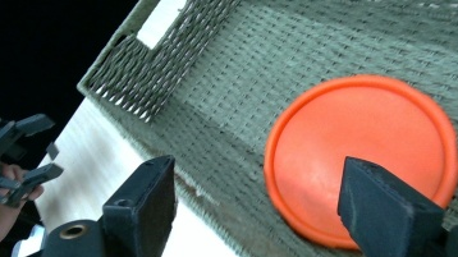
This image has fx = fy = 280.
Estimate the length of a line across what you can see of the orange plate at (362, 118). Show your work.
Actual span ≈ 14.8 cm
Edge pixels: (272, 197), (445, 116)
Span in the image = sqrt((445 - 272)^2 + (197 - 116)^2) = 191 px
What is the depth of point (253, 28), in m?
0.37
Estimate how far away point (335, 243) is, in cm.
22.1
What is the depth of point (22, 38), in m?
0.66
